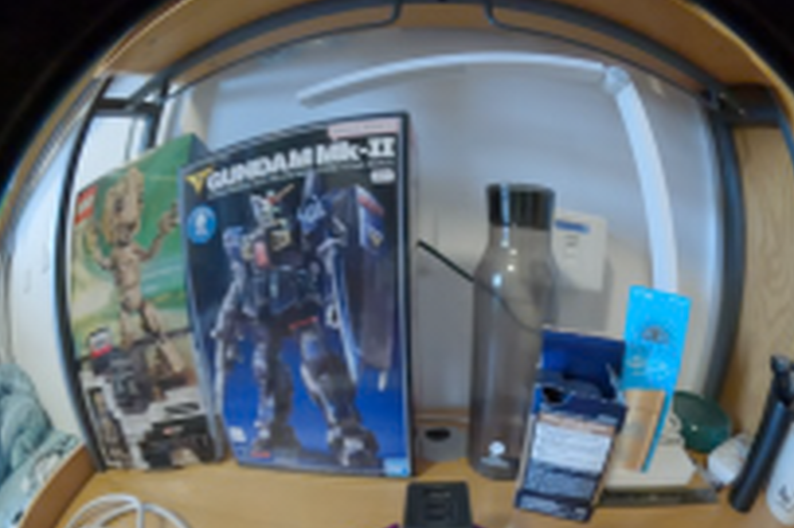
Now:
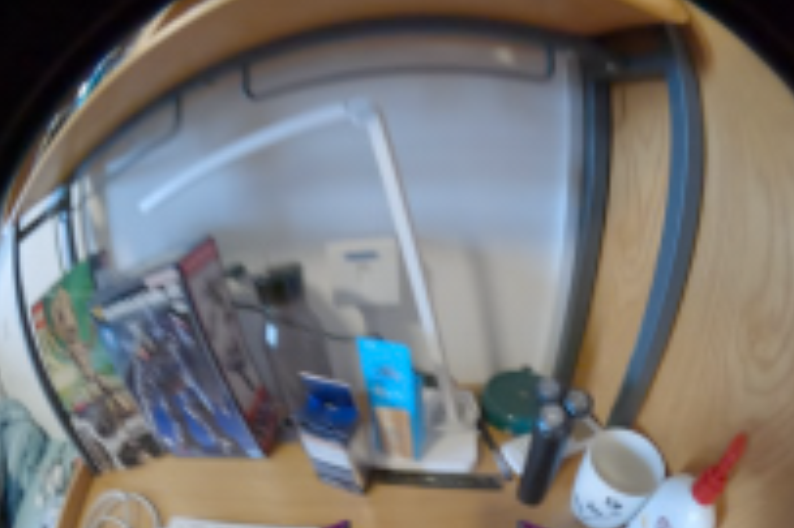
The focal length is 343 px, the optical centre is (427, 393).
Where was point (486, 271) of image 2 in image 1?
hidden
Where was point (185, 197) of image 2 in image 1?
hidden
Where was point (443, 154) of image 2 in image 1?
[626, 158]
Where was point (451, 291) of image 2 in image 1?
hidden
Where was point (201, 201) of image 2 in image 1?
hidden
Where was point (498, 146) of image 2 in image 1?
[665, 164]
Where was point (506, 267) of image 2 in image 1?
hidden
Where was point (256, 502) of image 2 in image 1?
out of view
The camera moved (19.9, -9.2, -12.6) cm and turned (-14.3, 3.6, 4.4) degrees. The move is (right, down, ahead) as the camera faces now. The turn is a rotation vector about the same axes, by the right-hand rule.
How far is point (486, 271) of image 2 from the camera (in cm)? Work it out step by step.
Same point in image 1: hidden, so can't triangulate
Estimated depth ≈ 47.0 cm
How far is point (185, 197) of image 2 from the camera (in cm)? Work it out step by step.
Same point in image 1: hidden, so can't triangulate
Estimated depth ≈ 34.0 cm
